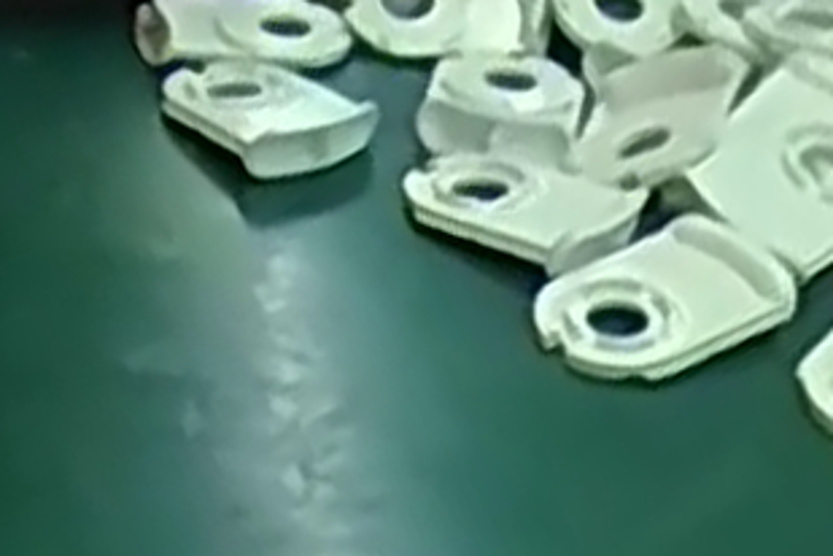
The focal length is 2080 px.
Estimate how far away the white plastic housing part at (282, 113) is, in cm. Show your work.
Edges: (162, 79), (353, 156)
True size ≈ 7.7 cm
Apparent size = √((353 - 162)² + (156 - 79)²) = 206 px
Distance from the camera = focal length · true size / apparent size = 2080 · 7.7 / 206 = 77.7 cm
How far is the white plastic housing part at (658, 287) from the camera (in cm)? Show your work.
Edges: (562, 357), (772, 254)
True size ≈ 7.7 cm
Apparent size = √((772 - 562)² + (357 - 254)²) = 234 px
Distance from the camera = focal length · true size / apparent size = 2080 · 7.7 / 234 = 68.4 cm
